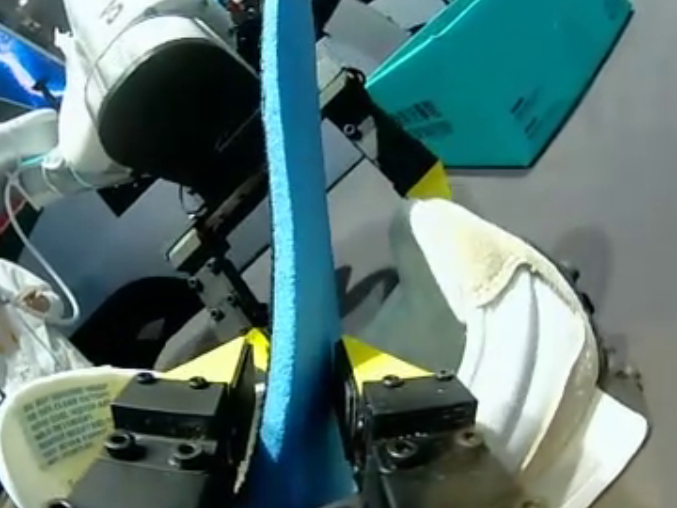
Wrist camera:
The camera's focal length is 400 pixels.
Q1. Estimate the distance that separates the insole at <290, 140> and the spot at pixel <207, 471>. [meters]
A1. roughly 0.080 meters

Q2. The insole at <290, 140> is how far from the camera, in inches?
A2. roughly 3.9 inches

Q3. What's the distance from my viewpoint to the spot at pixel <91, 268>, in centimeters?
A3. roughly 232.3 centimeters

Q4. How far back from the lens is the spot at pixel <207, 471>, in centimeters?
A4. roughly 6.8 centimeters

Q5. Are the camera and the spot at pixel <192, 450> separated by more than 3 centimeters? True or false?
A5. true

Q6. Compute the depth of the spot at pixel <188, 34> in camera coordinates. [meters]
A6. roughly 0.129 meters

